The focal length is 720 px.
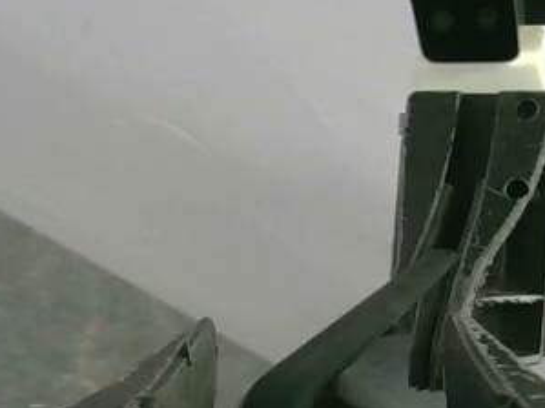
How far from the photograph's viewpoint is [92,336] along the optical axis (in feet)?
2.26

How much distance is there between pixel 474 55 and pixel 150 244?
1.941ft

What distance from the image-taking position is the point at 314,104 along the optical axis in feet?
2.46

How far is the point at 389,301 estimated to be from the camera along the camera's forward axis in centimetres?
16.5

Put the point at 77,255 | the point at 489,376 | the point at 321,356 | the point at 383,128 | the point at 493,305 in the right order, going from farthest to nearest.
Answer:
1. the point at 77,255
2. the point at 383,128
3. the point at 493,305
4. the point at 321,356
5. the point at 489,376

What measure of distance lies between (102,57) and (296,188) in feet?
0.80

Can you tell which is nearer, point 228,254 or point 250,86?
point 250,86

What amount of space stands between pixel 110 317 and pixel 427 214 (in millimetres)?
536

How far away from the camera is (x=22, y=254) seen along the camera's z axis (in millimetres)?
748

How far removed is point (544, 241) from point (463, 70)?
0.08m

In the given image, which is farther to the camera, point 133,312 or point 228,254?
point 228,254

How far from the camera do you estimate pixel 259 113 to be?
761mm

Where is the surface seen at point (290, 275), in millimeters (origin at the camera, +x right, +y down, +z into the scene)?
(21, 82, 808)

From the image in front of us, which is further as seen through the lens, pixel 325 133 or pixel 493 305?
pixel 325 133

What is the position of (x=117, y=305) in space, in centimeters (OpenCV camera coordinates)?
(-15.9, 10.5, 75.0)

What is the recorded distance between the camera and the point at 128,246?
2.725ft

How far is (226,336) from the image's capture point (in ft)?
2.65

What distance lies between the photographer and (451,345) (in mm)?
128

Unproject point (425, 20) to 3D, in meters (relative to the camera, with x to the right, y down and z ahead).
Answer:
(0.061, -0.073, 0.285)

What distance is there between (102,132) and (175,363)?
2.323 ft

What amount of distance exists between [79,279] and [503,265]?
579mm

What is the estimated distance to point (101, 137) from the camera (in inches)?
31.46

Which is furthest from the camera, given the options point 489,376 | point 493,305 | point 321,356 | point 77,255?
point 77,255
